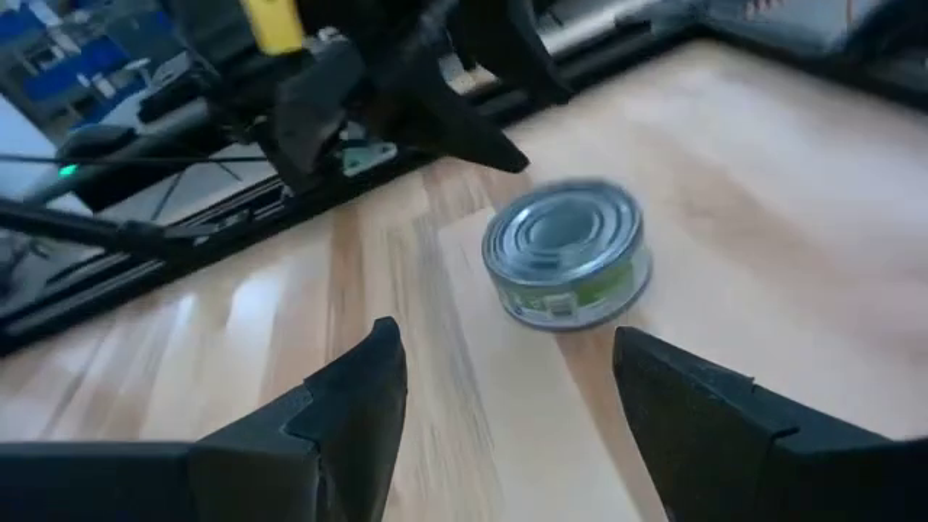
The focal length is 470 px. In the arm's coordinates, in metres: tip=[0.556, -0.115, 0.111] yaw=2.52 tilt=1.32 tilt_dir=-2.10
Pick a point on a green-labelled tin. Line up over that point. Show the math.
Green-labelled tin: pixel (566, 251)
Spot straight below the gripper: below the picture
Error right in the picture ≈ 0.017 m
Error up in the picture ≈ 0.108 m
Picture right, in the arm's axes = (cos(yaw), sin(yaw)) = (cos(2.52), sin(2.52)) = (-0.813, 0.582)
Picture up, in the arm's axes = (-sin(yaw), cos(yaw)) = (-0.582, -0.813)
Move = error right * picture right + error up * picture up = 0.017 * (-0.813, 0.582) + 0.108 * (-0.582, -0.813) = (-0.077, -0.078) m
Target = tip + move = (0.556, -0.115) + (-0.077, -0.078) = (0.479, -0.193) m
Distance to move = sqrt((-0.077)^2 + (-0.078)^2) = 0.110 m
Lined up before the move (within 0.02 m)? 0.110 >= 0.02, so no
